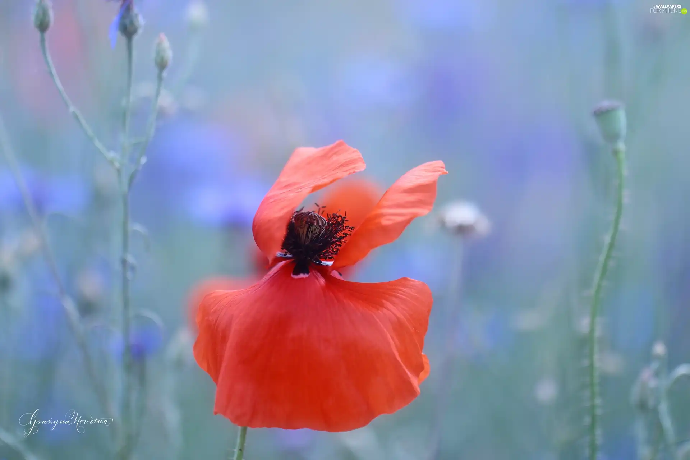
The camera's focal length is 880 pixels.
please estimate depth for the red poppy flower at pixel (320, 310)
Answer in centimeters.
23.5 cm
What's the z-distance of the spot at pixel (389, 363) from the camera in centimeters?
23.2 cm
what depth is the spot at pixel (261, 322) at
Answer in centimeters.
23.2 cm
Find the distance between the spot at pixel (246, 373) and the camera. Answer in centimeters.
22.8 cm
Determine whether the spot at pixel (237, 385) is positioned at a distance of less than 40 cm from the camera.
yes
